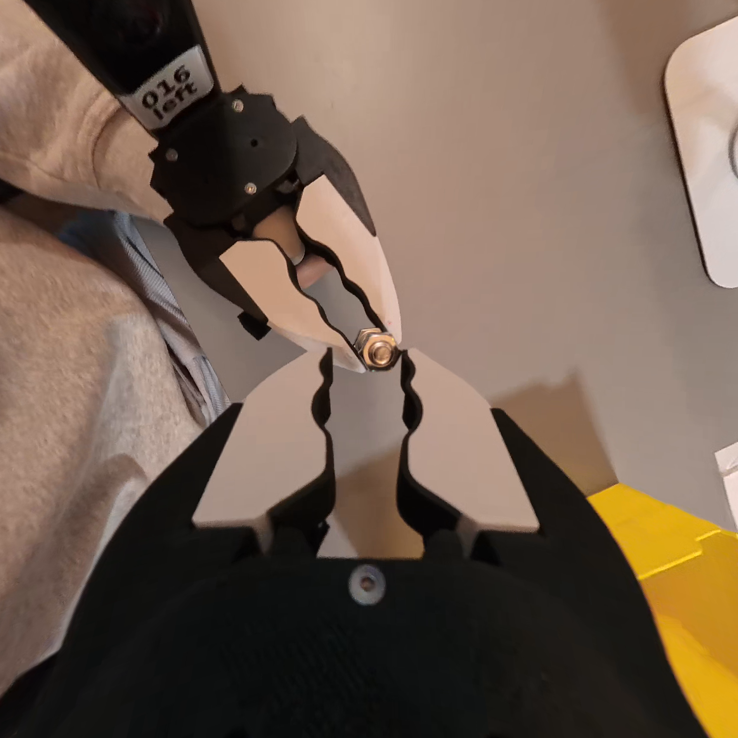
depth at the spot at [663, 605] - 373 mm
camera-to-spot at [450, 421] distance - 89 mm
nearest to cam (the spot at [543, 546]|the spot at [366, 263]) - the spot at [543, 546]
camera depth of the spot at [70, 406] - 230 mm
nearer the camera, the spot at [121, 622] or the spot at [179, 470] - the spot at [121, 622]
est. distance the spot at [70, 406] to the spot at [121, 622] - 257 mm
